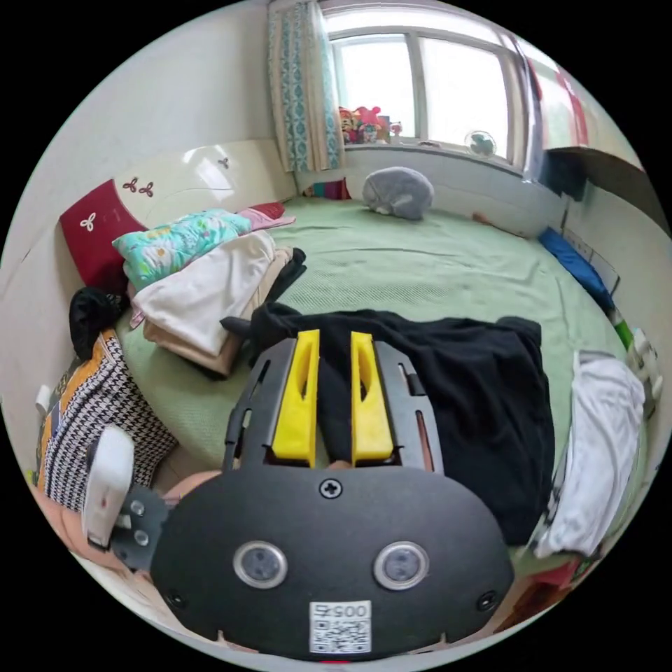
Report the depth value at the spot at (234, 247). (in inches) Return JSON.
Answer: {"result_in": 15.8}
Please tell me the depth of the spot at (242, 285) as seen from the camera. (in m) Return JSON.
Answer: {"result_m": 0.348}
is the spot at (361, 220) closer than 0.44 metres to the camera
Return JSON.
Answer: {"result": false}
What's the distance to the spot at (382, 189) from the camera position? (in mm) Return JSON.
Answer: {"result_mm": 830}
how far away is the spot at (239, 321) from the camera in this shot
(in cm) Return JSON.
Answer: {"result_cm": 29.2}
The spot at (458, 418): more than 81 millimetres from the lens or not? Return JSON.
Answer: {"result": true}
